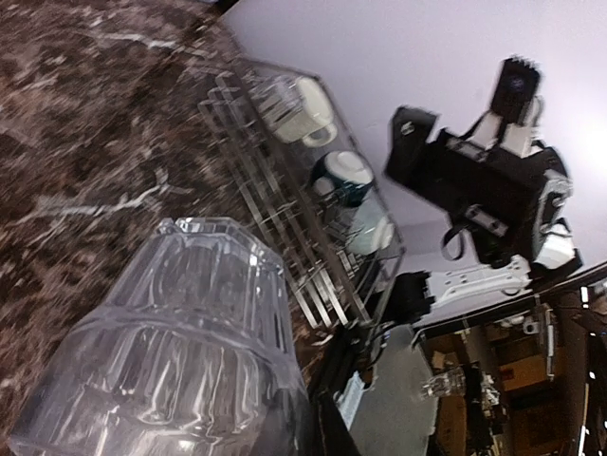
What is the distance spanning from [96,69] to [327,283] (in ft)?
1.582

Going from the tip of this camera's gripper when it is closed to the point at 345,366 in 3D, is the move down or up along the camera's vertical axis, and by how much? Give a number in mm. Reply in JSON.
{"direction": "down", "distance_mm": 178}

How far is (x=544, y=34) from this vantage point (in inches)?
17.44

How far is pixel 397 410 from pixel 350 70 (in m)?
0.752

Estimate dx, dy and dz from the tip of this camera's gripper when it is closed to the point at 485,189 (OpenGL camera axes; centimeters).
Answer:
(14.5, 8.5, -13.1)

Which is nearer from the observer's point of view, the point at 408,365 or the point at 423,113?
the point at 423,113

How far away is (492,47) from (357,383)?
2.313 feet

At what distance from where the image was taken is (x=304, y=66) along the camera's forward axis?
67.9cm

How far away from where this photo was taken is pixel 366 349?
1.877ft

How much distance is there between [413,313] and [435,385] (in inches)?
18.17

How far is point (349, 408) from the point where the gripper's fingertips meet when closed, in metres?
0.465

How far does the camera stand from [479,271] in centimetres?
51.5

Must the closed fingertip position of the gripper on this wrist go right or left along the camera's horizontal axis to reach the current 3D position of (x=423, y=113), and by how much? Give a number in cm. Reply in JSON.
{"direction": "right", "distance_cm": 8.4}

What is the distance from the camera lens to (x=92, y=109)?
0.293m

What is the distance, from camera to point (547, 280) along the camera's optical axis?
1.449ft

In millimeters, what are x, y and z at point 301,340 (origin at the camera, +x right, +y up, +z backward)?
(8, -160, -452)

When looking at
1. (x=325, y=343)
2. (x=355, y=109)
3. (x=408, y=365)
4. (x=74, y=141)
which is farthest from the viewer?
(x=408, y=365)

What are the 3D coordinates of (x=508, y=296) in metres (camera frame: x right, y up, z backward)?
(0.538, -0.170, -0.688)

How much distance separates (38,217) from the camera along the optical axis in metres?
0.219

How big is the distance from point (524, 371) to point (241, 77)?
5.506m

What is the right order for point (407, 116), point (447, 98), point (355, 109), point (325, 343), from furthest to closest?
point (355, 109) → point (447, 98) → point (325, 343) → point (407, 116)

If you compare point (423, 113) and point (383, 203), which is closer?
point (423, 113)

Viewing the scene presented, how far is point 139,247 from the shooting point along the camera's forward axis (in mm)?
300

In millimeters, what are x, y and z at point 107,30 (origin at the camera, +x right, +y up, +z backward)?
(-254, 268, -333)

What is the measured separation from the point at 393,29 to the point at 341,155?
1.022 ft

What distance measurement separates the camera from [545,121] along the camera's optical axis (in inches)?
20.41

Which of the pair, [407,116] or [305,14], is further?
[305,14]
